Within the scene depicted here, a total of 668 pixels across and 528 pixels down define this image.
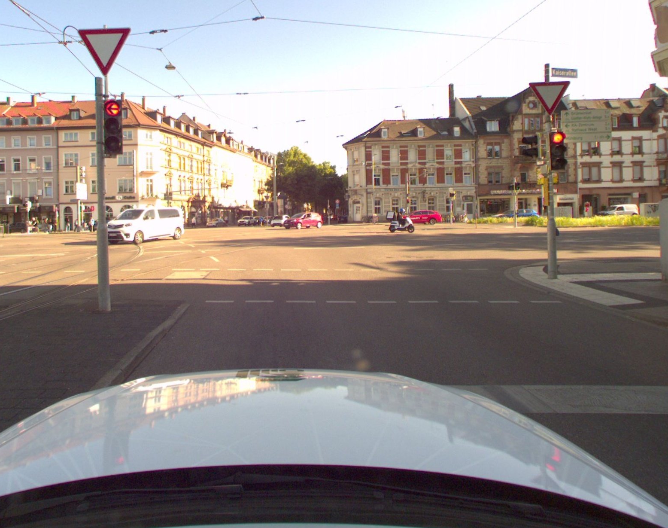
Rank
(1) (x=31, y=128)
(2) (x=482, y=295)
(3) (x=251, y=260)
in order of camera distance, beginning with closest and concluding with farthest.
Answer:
1. (2) (x=482, y=295)
2. (3) (x=251, y=260)
3. (1) (x=31, y=128)

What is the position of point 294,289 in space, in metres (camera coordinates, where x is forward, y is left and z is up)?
(8.15, 0.81, -0.47)

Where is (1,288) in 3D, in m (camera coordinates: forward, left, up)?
(7.56, 6.72, -0.54)

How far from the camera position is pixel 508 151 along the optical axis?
60.5 metres

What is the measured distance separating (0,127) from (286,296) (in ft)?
211

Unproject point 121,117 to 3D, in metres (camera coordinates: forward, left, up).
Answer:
(5.80, 3.29, 2.23)

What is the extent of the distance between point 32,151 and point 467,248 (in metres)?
59.3

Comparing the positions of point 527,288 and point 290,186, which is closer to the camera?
point 527,288

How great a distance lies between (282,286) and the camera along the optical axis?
8463mm

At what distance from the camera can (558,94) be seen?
9.55 meters

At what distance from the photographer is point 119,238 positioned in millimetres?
19995

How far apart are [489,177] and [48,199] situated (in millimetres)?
61247

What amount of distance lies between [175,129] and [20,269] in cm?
5428

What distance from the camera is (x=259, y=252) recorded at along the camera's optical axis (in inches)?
601

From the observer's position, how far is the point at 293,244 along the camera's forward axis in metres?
18.5

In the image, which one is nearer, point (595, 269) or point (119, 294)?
point (119, 294)

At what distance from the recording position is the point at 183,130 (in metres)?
64.4

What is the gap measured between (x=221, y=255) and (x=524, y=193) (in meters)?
54.4

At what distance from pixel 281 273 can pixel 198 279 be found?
82.8 inches

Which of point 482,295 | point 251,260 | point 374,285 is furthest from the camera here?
point 251,260

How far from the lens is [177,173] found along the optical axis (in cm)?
6038

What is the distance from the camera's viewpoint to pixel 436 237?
2276cm

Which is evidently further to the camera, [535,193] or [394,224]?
[535,193]
